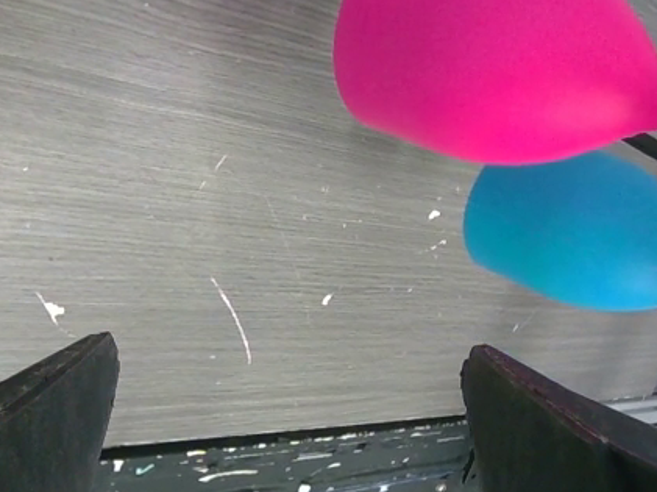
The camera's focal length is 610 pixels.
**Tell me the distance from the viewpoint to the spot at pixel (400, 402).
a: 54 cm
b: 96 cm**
a

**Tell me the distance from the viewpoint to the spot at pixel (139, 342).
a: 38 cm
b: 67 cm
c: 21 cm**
a

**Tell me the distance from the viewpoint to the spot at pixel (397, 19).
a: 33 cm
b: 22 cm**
b

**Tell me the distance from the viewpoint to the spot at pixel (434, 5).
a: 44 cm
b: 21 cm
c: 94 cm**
b

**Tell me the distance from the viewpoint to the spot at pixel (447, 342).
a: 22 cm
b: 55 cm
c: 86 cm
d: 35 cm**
b

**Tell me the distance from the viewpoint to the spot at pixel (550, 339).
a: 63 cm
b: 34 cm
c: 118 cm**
a

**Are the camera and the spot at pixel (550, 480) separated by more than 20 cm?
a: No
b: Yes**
a

